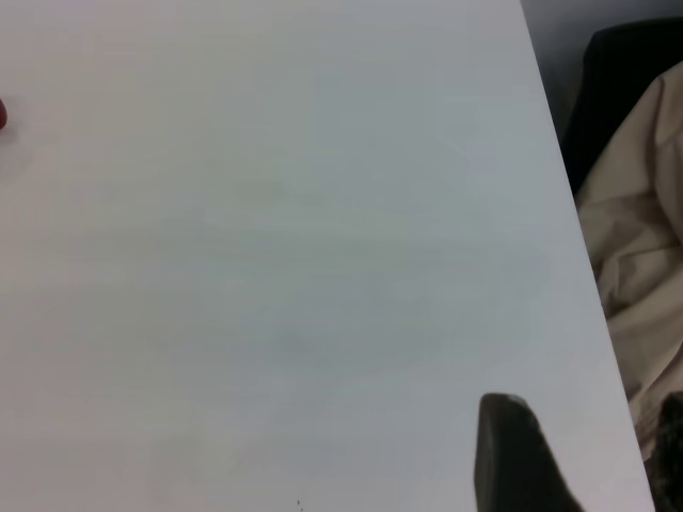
Q1. Can you measure the spot at pixel column 211, row 435 to the spot at pixel column 120, row 200 in inches?
A1. Around 8.1 in

Q2. Measured from the camera, is the spot at pixel column 25, row 485 farther than the spot at pixel column 120, row 200? Answer yes or no.
A2. No

Q3. how far between the spot at pixel column 639, row 237 and the spot at pixel column 125, row 96
Answer in inches.
A3. Around 21.1 in

Q4. depth check: the spot at pixel column 639, row 237 vs the spot at pixel column 211, row 435, which is farther
A4. The spot at pixel column 639, row 237

Q5. Which is the more distant of the spot at pixel column 125, row 96 and the spot at pixel column 97, row 469?
A5. The spot at pixel column 125, row 96

Q6. distance camera the spot at pixel column 528, row 136
Answer in inches.
A6. Around 22.9 in

Q7. What is the Euclidean distance between the spot at pixel column 528, row 136 and the spot at pixel column 97, row 469 in inches?
A7. Around 17.3 in

